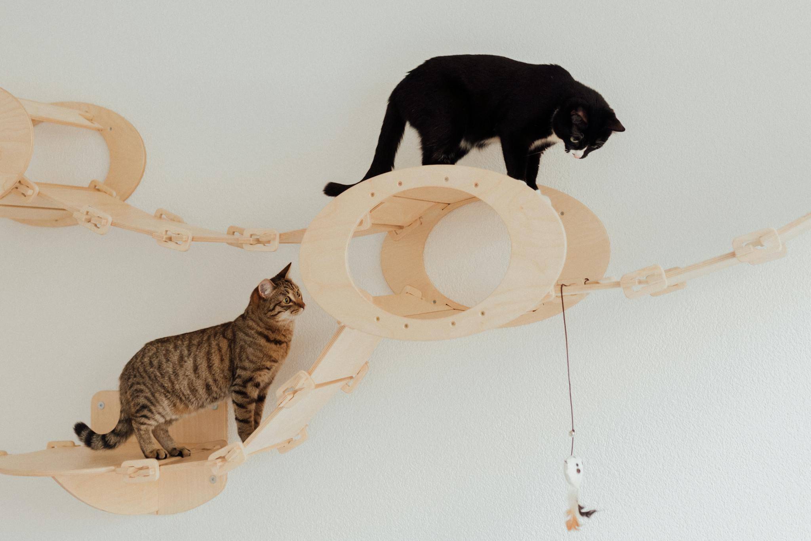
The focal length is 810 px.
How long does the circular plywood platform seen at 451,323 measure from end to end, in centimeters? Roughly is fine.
47 cm or so.

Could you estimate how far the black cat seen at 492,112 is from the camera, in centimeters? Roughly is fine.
Looks like 158 cm.

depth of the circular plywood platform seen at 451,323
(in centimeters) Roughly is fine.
I'd say 143 cm.

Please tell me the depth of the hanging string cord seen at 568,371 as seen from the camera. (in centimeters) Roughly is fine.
172 cm.

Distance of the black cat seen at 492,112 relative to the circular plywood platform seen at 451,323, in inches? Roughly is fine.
My estimate is 17 in.

